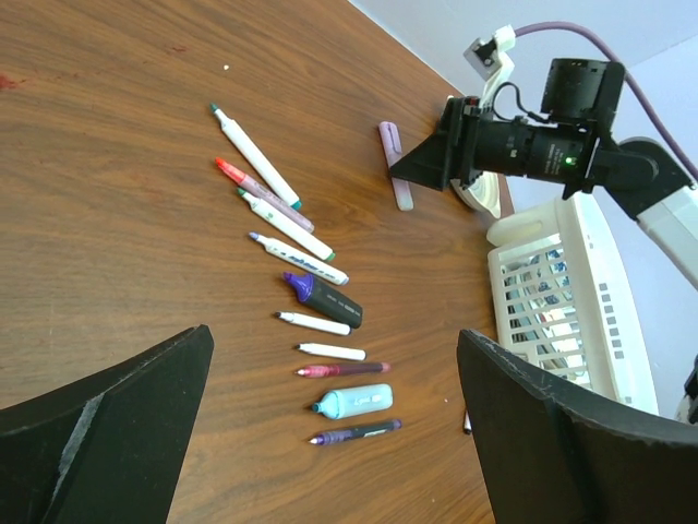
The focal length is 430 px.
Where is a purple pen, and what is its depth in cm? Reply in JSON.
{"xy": [245, 182], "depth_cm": 34.6}
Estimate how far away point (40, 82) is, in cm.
25.4
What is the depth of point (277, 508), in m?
0.302
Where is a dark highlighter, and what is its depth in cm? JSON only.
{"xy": [313, 294], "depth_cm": 36.2}
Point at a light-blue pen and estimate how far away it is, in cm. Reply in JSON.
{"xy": [352, 401], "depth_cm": 36.8}
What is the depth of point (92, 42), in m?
0.284
